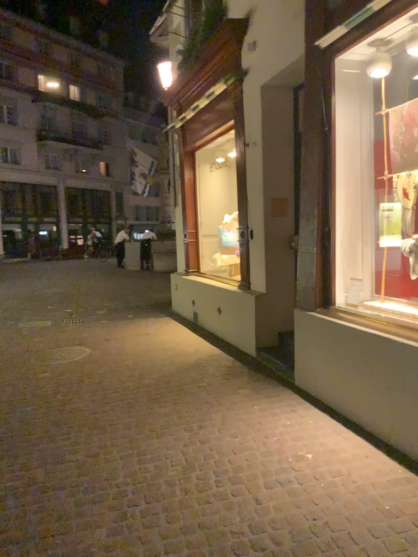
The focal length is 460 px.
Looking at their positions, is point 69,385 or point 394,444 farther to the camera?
point 69,385

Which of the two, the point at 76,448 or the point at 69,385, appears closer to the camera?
the point at 76,448

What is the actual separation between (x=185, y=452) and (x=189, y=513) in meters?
0.63

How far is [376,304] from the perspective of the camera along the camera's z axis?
3566mm

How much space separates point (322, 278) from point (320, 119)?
4.29 ft

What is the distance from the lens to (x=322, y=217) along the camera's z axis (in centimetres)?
383

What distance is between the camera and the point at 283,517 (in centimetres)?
231

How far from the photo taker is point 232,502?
97.0 inches

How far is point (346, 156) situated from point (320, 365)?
1724 mm

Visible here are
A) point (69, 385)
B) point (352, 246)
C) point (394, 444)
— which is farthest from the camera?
point (69, 385)

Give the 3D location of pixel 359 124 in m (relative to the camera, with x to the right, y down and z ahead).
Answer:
(1.22, -1.20, 3.71)

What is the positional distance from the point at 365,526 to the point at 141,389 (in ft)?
8.14

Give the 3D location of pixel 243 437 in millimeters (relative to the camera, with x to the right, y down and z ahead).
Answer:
(248, 1143, 3184)

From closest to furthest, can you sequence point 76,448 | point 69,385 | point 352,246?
point 76,448 < point 352,246 < point 69,385

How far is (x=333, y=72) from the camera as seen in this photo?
3688 millimetres

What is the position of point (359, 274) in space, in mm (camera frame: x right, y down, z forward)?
(1236, 15, 3762)

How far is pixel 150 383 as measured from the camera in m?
4.43

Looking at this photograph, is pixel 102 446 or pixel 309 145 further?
pixel 309 145

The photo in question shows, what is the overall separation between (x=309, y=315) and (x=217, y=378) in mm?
1174

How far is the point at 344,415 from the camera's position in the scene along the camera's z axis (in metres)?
3.44

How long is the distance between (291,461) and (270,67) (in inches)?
143

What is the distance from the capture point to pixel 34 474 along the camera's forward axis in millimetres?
2902

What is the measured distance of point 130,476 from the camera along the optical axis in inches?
110
